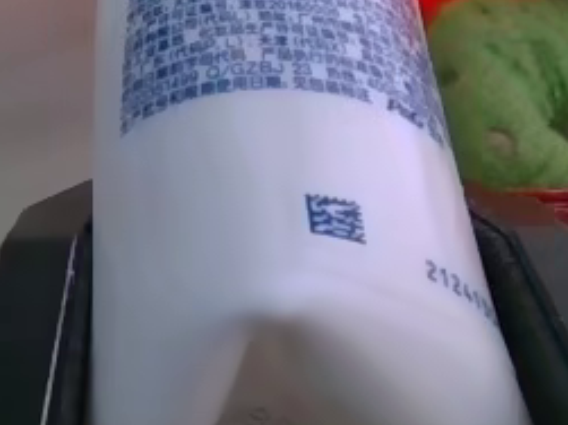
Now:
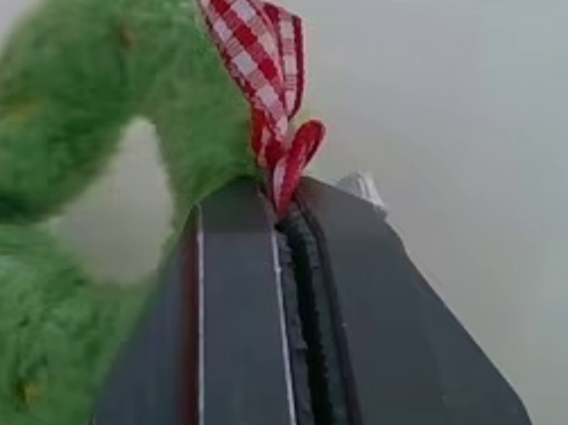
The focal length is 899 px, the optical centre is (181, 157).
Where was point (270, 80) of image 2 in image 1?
moved
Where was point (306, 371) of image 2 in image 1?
on the gripper
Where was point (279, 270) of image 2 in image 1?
on the gripper
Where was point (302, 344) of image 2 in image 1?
on the gripper
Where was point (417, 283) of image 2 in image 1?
on the gripper
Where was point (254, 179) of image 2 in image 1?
on the gripper
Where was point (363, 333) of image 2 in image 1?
on the gripper
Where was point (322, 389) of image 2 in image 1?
on the gripper
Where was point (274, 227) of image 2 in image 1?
on the gripper
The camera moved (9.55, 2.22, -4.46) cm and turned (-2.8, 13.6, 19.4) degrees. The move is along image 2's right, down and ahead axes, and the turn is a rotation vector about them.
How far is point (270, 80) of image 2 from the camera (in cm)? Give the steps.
Match in image 1: it moved, so can't triangulate
Depth ≈ 9.4 cm
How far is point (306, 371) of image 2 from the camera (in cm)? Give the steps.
Match in image 1: it moves with the camera, so can't triangulate
Depth ≈ 6.8 cm
